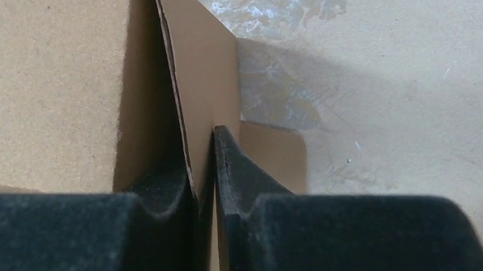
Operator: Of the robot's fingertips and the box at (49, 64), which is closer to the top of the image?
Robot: The box at (49, 64).
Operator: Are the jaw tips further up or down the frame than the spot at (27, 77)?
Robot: Down.
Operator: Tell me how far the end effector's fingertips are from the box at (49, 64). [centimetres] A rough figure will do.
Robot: Approximately 8 centimetres.
